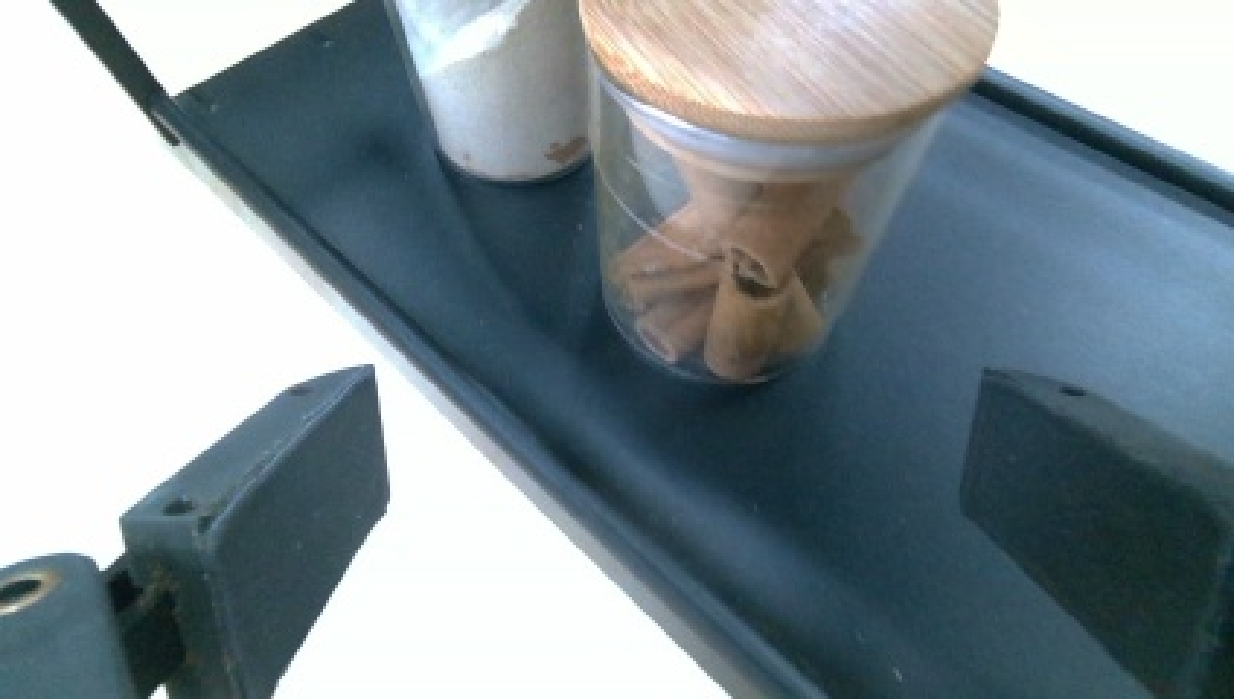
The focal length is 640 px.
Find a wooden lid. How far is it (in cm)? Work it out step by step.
Location: (804, 71)
Edge pixels: (606, 71), (979, 71)
Size in pixels = 979 - 606 = 373 px
Actual size ≈ 5.5 cm
Distance = focal length × actual size / size in pixels = 640 × 5.5 / 373 = 9.4 cm
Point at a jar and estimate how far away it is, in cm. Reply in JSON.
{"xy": [769, 100], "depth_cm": 9.0}
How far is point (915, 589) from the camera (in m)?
0.136
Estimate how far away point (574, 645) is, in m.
0.139
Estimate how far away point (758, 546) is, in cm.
14.1
